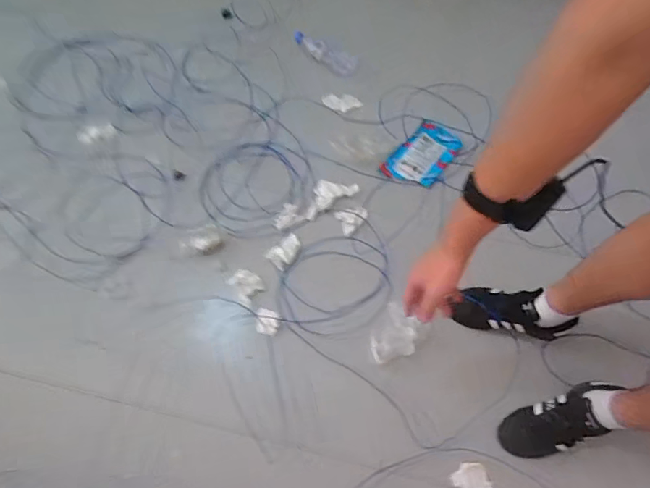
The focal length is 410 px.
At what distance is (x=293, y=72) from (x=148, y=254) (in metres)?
0.749

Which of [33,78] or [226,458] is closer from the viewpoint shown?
[226,458]

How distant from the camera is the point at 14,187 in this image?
3.881 ft

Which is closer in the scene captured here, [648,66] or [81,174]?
[648,66]

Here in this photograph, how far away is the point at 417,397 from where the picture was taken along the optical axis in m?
0.959

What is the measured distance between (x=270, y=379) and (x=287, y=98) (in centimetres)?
85.7

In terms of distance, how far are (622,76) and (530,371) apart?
86.7 centimetres

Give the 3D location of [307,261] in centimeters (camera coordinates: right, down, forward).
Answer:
(-4.4, 4.6, 107.5)

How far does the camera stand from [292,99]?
4.348 feet

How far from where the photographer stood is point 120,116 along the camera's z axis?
1.274 m

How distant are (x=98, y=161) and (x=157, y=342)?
0.641m

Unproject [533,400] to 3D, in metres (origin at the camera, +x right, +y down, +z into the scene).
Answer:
(0.488, 0.365, 0.971)

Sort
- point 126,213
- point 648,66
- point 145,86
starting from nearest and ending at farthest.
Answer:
point 648,66 < point 126,213 < point 145,86

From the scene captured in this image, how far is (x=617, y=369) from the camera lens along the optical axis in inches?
39.61

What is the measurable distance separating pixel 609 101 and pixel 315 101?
107.1 cm

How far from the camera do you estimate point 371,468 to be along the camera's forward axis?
0.886 meters

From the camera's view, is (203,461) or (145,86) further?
(145,86)

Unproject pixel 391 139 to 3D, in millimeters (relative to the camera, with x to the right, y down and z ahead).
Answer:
(199, -311, 1236)

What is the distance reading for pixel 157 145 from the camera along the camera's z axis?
120.8 cm

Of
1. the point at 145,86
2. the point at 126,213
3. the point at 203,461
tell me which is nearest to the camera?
the point at 203,461

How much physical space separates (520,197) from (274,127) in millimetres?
939

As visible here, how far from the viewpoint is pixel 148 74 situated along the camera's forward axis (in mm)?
1314

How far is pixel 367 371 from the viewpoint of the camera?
3.217ft
